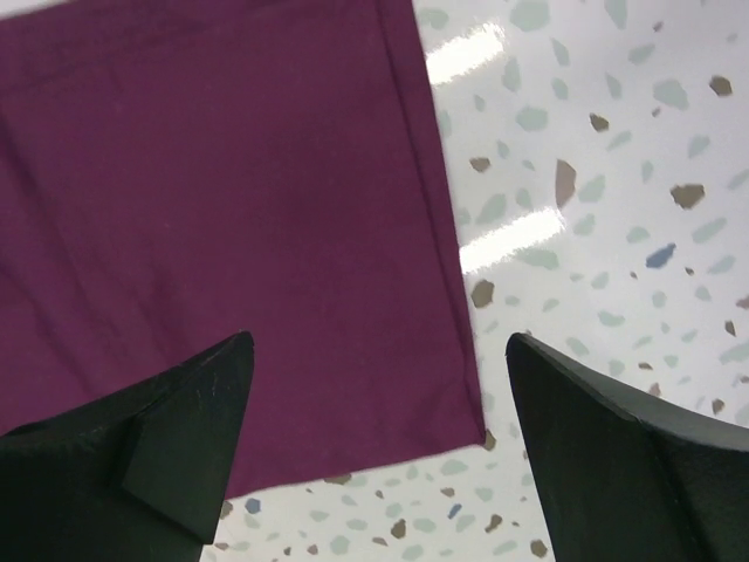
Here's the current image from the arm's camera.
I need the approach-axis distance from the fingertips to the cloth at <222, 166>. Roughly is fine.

around 5 in

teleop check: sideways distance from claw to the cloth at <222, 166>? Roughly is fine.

4 in to the left

